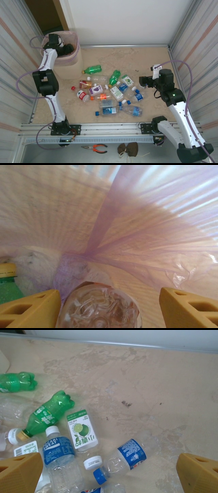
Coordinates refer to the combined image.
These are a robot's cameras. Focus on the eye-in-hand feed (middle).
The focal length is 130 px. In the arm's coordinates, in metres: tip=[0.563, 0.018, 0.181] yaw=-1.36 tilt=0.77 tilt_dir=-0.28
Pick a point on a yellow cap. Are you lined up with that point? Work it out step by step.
Yellow cap: at (7, 270)
Where the gripper would land if it went straight down: (72, 281)
Gap right in the image ≈ -0.086 m
Gap up in the image ≈ 0.017 m
Image right, in the arm's axes = (cos(yaw), sin(yaw)) = (cos(-1.36), sin(-1.36)) = (0.209, -0.978)
Image up, in the arm's axes = (-sin(yaw), cos(yaw)) = (0.978, 0.209)
Move = gap right × image right + gap up × image up = -0.086 × (0.209, -0.978) + 0.017 × (0.978, 0.209) = (-0.001, 0.088) m
New position = tip + move = (0.563, 0.018) + (-0.001, 0.088) = (0.562, 0.106) m
Distance to move = √((-0.001)² + 0.088²) = 0.088 m
Lined up (within 0.02 m)? 0.088 ≥ 0.02, so no
